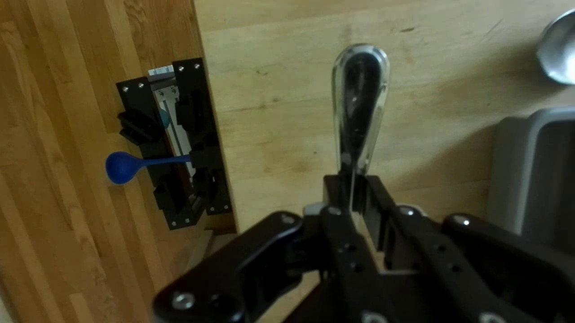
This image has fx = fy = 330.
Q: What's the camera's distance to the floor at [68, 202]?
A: The camera is 117.8 centimeters from the floor at [68, 202].
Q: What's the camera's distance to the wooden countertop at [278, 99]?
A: The camera is 20.6 centimeters from the wooden countertop at [278, 99].
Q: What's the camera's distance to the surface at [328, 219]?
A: The camera is 12.1 centimeters from the surface at [328, 219].
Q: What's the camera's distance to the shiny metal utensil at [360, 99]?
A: The camera is 14.6 centimeters from the shiny metal utensil at [360, 99].
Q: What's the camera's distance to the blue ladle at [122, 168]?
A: The camera is 82.9 centimeters from the blue ladle at [122, 168].
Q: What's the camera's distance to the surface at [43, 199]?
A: The camera is 117.2 centimeters from the surface at [43, 199].
